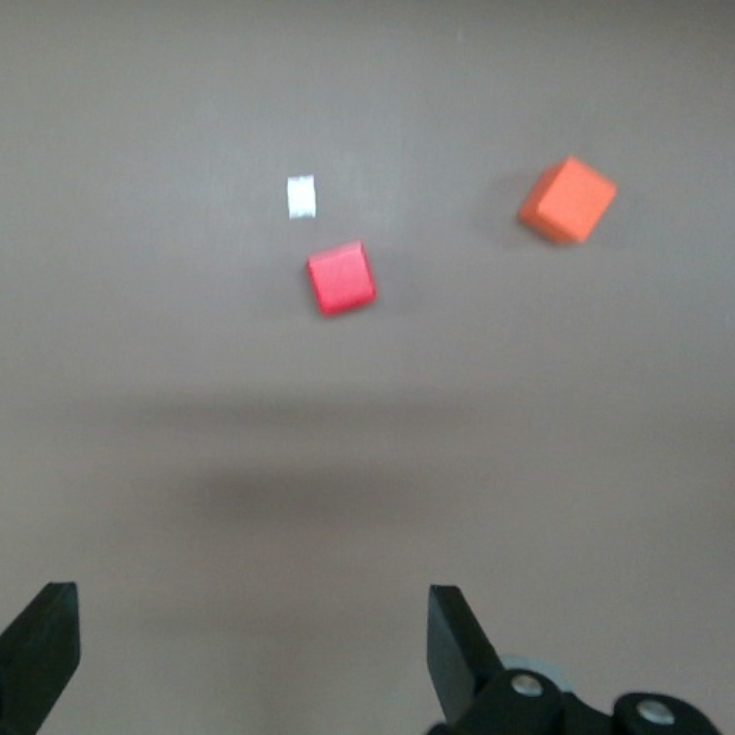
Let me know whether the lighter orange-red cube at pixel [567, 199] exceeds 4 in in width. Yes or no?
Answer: no
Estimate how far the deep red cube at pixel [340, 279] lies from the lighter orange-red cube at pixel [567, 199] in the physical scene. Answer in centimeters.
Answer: Best guess: 19.8 cm.
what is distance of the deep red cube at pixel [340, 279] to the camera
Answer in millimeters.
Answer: It's 504 mm away.
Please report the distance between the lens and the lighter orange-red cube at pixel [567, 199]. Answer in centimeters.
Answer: Roughly 48.9 cm.
